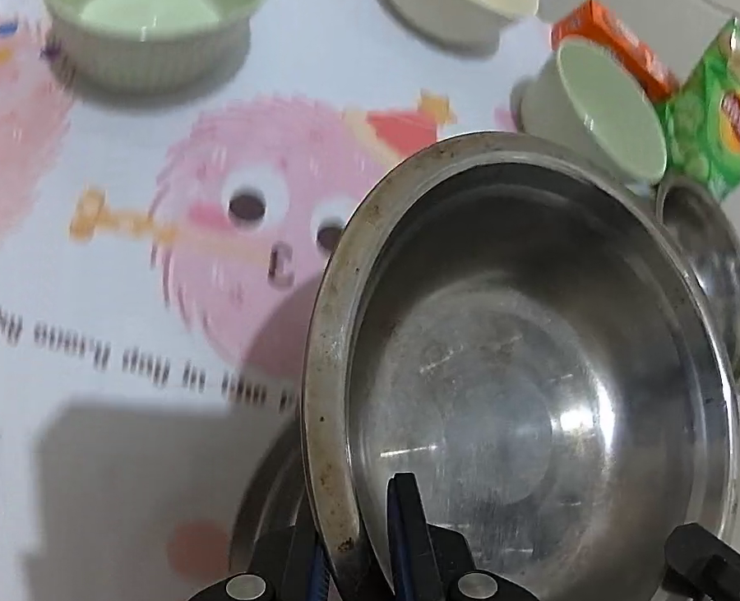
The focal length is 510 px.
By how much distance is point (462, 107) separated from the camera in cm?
32.2

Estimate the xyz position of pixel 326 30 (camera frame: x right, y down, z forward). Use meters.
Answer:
(-0.027, -0.174, 0.290)

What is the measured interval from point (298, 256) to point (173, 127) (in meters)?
0.093

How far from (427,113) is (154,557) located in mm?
287

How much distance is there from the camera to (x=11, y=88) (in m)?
0.196

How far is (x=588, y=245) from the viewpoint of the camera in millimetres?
170

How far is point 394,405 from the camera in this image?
0.144 m

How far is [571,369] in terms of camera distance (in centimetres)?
17.7

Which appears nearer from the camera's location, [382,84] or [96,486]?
[96,486]

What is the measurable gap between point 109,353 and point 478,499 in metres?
0.156

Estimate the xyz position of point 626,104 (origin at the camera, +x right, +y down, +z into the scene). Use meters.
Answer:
(0.201, -0.161, 0.343)

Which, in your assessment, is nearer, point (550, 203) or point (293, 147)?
point (550, 203)

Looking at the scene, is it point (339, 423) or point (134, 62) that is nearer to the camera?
point (339, 423)

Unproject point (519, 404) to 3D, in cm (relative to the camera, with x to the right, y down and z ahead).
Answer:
(5.1, 3.5, 16.4)

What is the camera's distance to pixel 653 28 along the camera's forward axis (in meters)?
1.258

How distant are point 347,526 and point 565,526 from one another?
11.0 centimetres

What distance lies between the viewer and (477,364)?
159 millimetres

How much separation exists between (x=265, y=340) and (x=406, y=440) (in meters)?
0.101

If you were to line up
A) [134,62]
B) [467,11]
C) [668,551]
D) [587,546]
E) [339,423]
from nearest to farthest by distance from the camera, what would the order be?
1. [339,423]
2. [668,551]
3. [587,546]
4. [134,62]
5. [467,11]

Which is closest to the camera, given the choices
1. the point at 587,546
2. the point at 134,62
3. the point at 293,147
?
the point at 587,546

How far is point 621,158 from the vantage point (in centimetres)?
35.1

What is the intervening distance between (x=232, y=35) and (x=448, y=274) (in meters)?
0.163

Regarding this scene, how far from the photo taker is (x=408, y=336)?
0.490ft
